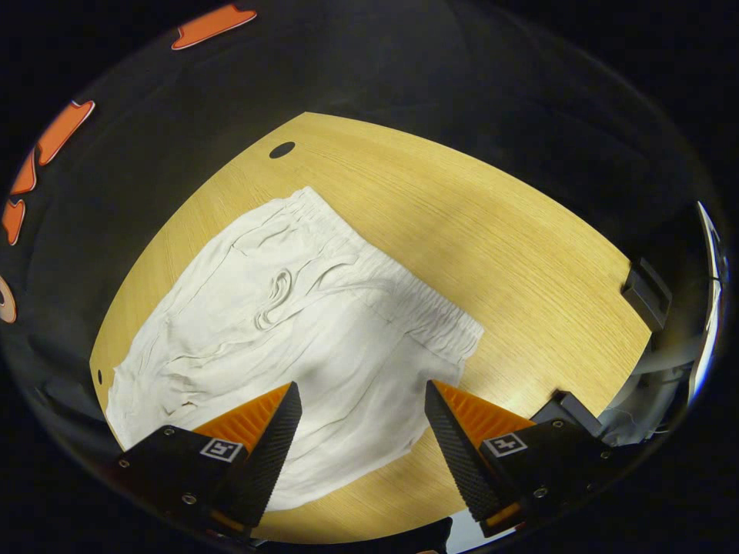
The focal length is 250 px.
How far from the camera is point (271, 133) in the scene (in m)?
0.434

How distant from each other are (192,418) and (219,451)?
237 millimetres

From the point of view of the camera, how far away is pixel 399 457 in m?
0.158

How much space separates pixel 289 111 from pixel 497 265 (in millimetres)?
544

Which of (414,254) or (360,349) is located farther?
(414,254)

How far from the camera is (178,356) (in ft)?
0.774

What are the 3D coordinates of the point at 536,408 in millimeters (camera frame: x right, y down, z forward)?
(150, 128, 149)

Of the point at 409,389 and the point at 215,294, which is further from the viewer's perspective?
the point at 215,294

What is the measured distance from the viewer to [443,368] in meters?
0.179

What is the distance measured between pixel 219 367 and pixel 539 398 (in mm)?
329

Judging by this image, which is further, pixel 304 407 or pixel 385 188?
pixel 385 188

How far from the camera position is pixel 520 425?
7.7 cm

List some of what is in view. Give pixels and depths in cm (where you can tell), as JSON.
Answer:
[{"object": "light wooden tabletop", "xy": [477, 231], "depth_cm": 23.0}, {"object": "elastic waist", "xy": [399, 285], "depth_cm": 20.4}, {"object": "small dark clamp", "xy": [646, 285]}]

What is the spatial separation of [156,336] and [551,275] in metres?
0.512

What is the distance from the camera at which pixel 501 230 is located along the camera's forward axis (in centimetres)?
22.4

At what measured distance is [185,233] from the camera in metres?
0.351

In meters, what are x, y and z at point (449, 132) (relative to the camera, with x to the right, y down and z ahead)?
(0.216, -0.433, 0.524)

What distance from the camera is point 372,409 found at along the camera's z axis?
0.175 m
